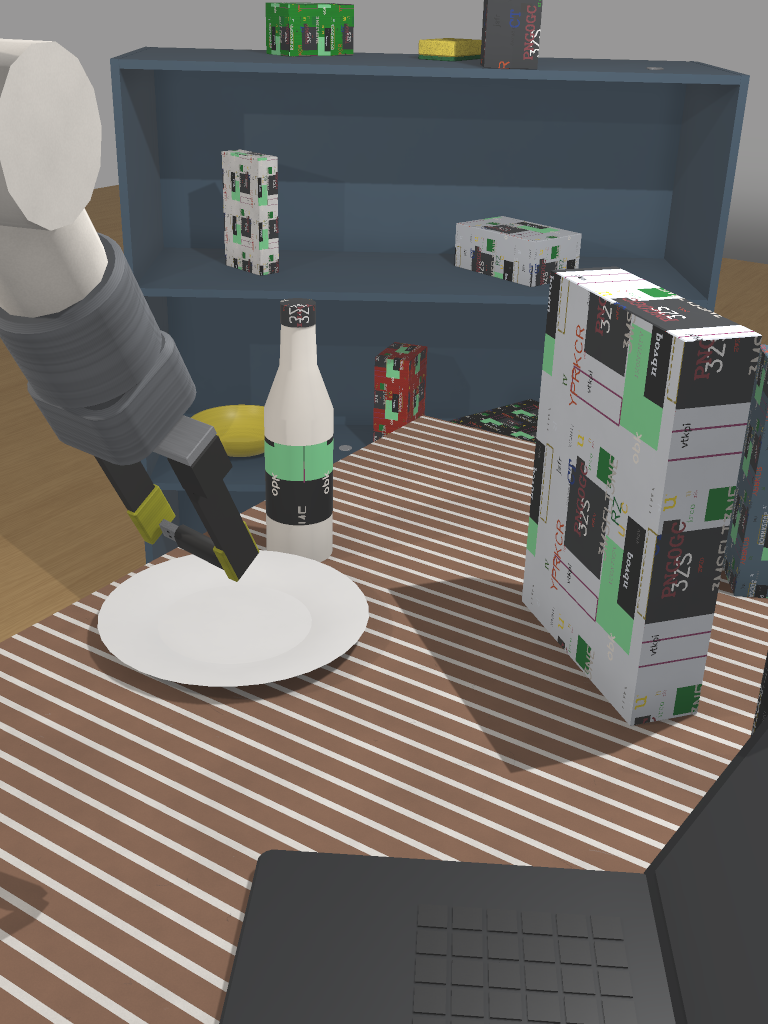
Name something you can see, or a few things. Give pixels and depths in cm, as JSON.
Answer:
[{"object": "bottle", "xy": [299, 442], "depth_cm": 96.7}, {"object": "plug", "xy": [191, 541], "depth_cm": 62.2}]

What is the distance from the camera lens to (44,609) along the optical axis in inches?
83.65

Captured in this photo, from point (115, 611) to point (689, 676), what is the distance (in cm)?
44.5

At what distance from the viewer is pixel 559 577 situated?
89.3cm

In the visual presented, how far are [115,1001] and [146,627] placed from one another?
359 millimetres

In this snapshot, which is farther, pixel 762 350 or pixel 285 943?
pixel 762 350

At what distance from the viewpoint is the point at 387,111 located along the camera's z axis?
6.146 ft

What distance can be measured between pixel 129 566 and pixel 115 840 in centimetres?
163.3

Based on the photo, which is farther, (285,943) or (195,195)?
(195,195)

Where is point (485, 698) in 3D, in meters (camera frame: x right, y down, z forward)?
(0.075, 0.137, 0.838)

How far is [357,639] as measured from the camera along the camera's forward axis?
88.0 cm

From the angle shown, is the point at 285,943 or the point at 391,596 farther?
the point at 391,596

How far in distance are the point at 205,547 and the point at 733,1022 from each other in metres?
0.35

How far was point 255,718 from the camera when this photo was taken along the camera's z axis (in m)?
0.81

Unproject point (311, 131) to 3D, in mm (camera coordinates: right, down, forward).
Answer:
(-120, -629, 1885)

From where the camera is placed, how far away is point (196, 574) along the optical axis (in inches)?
38.45

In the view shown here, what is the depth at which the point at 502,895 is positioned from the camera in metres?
0.64

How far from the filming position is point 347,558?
1.03m
